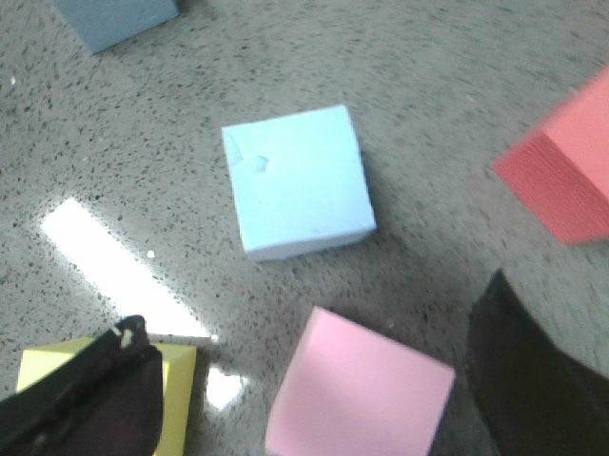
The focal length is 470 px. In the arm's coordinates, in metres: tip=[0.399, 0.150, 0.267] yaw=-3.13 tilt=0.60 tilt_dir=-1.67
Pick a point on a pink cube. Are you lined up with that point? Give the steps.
Pink cube: pixel (557, 168)
Going straight down, the gripper lands at: (295, 338)
Gap right in the image: about 0.130 m
Gap up in the image: about 0.079 m
Image right, in the arm's axes = (cos(yaw), sin(yaw)) = (cos(-3.13), sin(-3.13)) = (-1.000, -0.012)
Image up, in the arm's axes = (-sin(yaw), cos(yaw)) = (0.012, -1.000)
Move = gap right * image right + gap up * image up = 0.130 * (-1.000, -0.012) + 0.079 * (0.012, -1.000) = (-0.129, -0.081) m
Target = tip + move = (0.399, 0.150) + (-0.129, -0.081) = (0.270, 0.069) m
Length of the move = sqrt((-0.129)^2 + (-0.081)^2) = 0.152 m
Lined up (within 0.02 m)? 0.152 >= 0.02, so no
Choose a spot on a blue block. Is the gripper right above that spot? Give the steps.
Blue block: pixel (295, 165)
Going straight down, the gripper lands at: (295, 338)
Gap right in the image: about 0.000 m
Gap up in the image: about 0.078 m
Image right, in the arm's axes = (cos(yaw), sin(yaw)) = (cos(-3.13), sin(-3.13)) = (-1.000, -0.012)
Image up, in the arm's axes = (-sin(yaw), cos(yaw)) = (0.012, -1.000)
Move = gap right * image right + gap up * image up = 0.000 * (-1.000, -0.012) + 0.078 * (0.012, -1.000) = (0.001, -0.078) m
Target = tip + move = (0.399, 0.150) + (0.001, -0.078) = (0.400, 0.072) m
Length of the move = sqrt(0.001^2 + (-0.078)^2) = 0.078 m
Lined up (within 0.02 m)? 0.078 >= 0.02, so no
